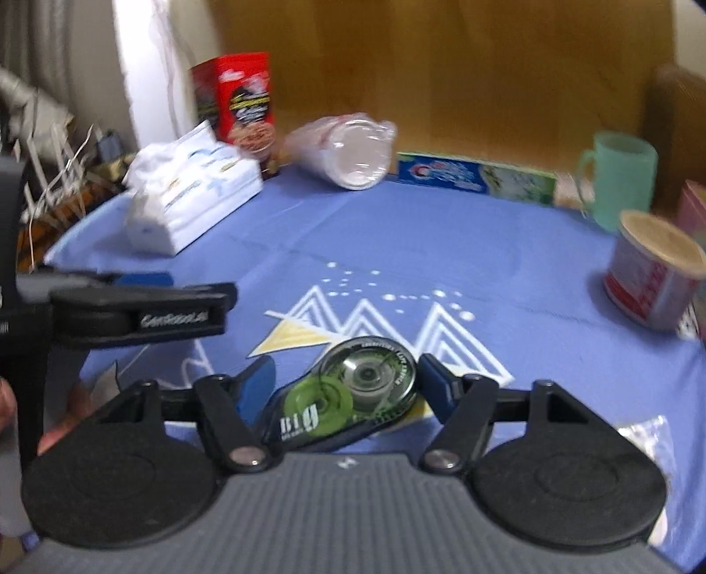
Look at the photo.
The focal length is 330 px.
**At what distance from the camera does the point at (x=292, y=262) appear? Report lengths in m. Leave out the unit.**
0.257

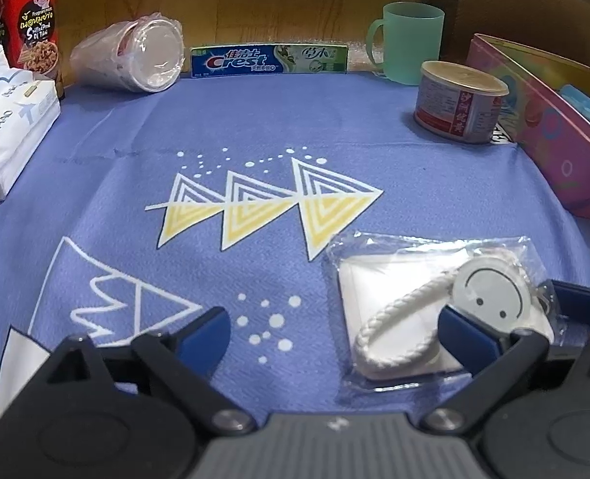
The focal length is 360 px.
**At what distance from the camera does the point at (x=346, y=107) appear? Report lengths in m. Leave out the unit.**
0.334

